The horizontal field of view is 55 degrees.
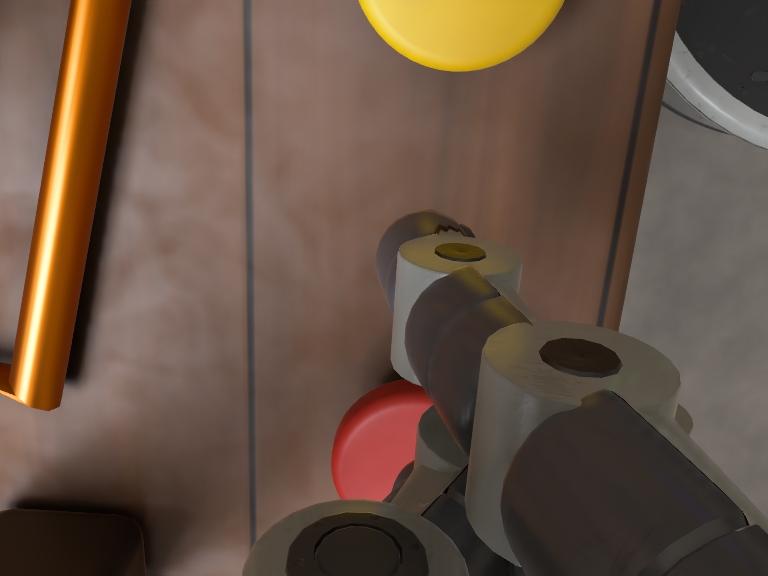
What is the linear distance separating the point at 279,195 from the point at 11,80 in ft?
0.291

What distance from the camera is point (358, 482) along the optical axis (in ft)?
0.763

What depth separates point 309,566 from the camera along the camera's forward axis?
8.8 cm

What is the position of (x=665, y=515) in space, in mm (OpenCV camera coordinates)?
(24, 19, 62)

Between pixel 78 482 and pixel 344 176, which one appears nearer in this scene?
pixel 344 176

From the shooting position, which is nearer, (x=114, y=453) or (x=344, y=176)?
(x=344, y=176)

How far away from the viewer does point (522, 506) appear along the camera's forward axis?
75 millimetres

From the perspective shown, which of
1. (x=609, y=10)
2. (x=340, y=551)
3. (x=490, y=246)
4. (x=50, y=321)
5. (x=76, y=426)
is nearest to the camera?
(x=340, y=551)

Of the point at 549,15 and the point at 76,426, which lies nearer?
the point at 549,15

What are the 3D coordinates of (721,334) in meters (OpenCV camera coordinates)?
(0.527, 0.073, 1.143)

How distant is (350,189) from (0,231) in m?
0.118

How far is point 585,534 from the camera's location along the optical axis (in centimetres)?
6.6

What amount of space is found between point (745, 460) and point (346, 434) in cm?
119.8

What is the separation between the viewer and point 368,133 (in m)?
0.229

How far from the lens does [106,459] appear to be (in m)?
0.276

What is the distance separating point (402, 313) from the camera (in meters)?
0.124

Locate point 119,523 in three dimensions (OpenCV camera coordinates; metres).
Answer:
(-0.099, 0.088, 0.273)

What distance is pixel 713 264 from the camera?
1.102 m

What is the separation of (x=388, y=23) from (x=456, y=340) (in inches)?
4.33

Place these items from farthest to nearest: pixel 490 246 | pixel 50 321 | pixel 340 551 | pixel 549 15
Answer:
1. pixel 50 321
2. pixel 549 15
3. pixel 490 246
4. pixel 340 551

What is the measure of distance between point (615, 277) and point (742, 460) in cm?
114.8

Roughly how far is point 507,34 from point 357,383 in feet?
0.431

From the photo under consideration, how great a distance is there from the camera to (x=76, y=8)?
20.0 centimetres
